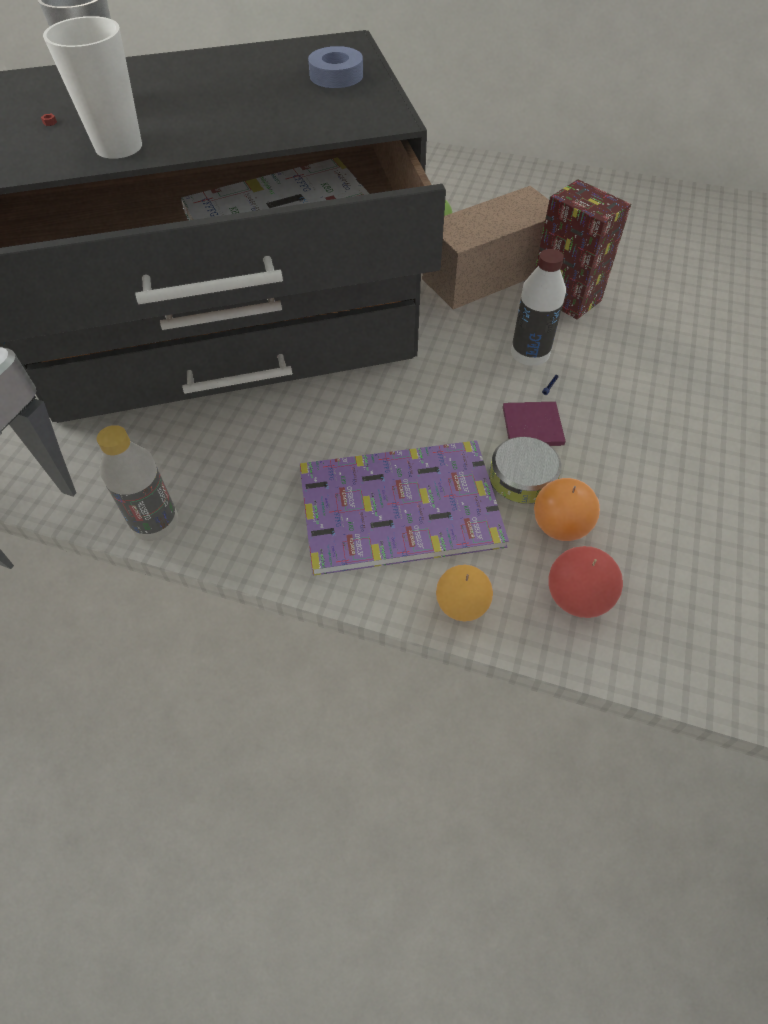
Operator: I'd like the distance from the camera to the cup at (97, 81). Measure in inches. Use a full sentence.
Robot: The distance from the camera to the cup at (97, 81) is 25.0 in.
Operator: Estimate depth: the bottle at (539, 310). Measure in inches. Use a full sentence.
Robot: The bottle at (539, 310) has a depth from the camera of 35.3 in.
Operator: Depth-wise, the spot at pixel (246, 821) or the spot at pixel (284, 337): which comes first? Use a full sentence.
Robot: For the spot at pixel (246, 821) versus the spot at pixel (284, 337), closer to the camera is the spot at pixel (284, 337).
Operator: Order the spot at pixel (336, 554) and the box at (489, 247) by distance to the camera: which is closest? Use a full sentence.
Robot: For the spot at pixel (336, 554) versus the box at (489, 247), closer to the camera is the spot at pixel (336, 554).
Operator: camera to the spot at pixel (761, 944) distance pls
Measure in inches. Use a full sentence.
Robot: Along the camera's viewing axis, the spot at pixel (761, 944) is 42.8 in out.
Operator: How much distance separates the camera from the spot at pixel (50, 458) in inches? Use a full sentence.
Robot: The spot at pixel (50, 458) is at a depth of 24.9 in.
Operator: How far back from the lens is the spot at pixel (486, 186) in inches? Use a full sentence.
Robot: The picture puts the spot at pixel (486, 186) at a depth of 49.1 in.
Operator: is the spot at pixel (195, 395) further away than 20 in from cam
Robot: Yes.
